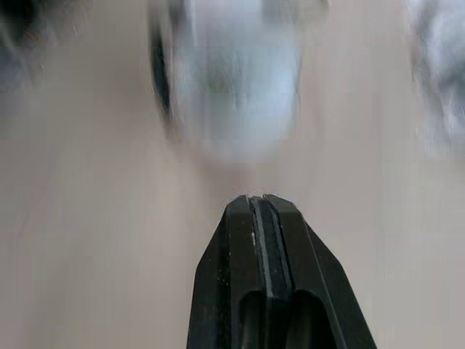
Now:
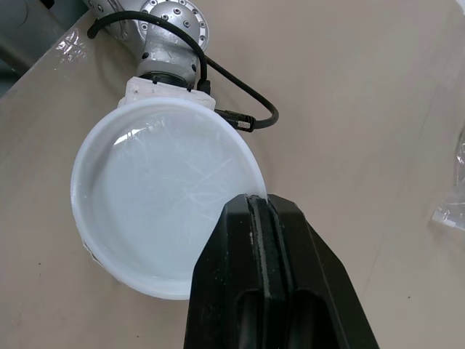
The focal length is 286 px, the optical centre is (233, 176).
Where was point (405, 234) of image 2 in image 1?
[396, 169]
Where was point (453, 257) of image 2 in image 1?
[447, 178]
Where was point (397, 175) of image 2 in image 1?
[370, 120]
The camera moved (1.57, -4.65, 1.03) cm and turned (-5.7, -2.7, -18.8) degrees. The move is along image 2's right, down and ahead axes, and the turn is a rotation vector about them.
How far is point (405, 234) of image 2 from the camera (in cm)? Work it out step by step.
Match in image 1: (396, 169)
Lens distortion: small
With the camera's turn undone = (396, 169) rotated by (5.7, 2.7, 18.8) degrees = (412, 197)
Shift in y = 197 - 234 = -37 px
Pixels from centre = 197 - 176 = 21 px
Depth = (focal length * move down - pixels from centre * move ahead) / shift = (286 * (-4.65) - 21 * 1.03) / (-37) = (-1329.9 - 21.63) / (-37) = -1351.53 / (-37) = 36.5 cm
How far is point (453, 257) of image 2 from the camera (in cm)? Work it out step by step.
Match in image 1: (447, 178)
Lens distortion: small
With the camera's turn undone = (447, 178) rotated by (5.7, 2.7, 18.8) degrees = (459, 223)
Shift in y = 223 - 257 = -34 px
Pixels from centre = 223 - 176 = 47 px
Depth = (focal length * move down - pixels from centre * move ahead) / shift = (286 * (-4.65) - 47 * 1.03) / (-34) = (-1329.9 - 48.41) / (-34) = -1378.31 / (-34) = 40.5 cm
